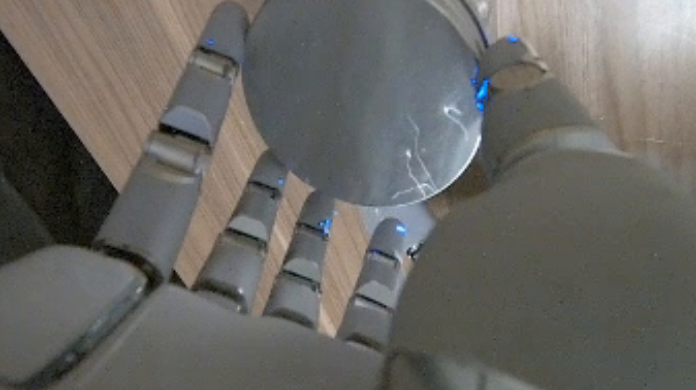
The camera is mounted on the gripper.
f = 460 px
depth from camera for the spot at (100, 77)
Say it as you would aloud. Thirty-four centimetres.
What's the z-distance of the spot at (155, 360) from the camera? Say it as you would aloud. Six centimetres.
whether the spot at (602, 15) is farther from the viewer than the spot at (178, 25)
Return a boolean. False
Is the distance from the camera to the spot at (147, 335) smaller than the distance from the camera to the spot at (149, 118)? Return a boolean. True
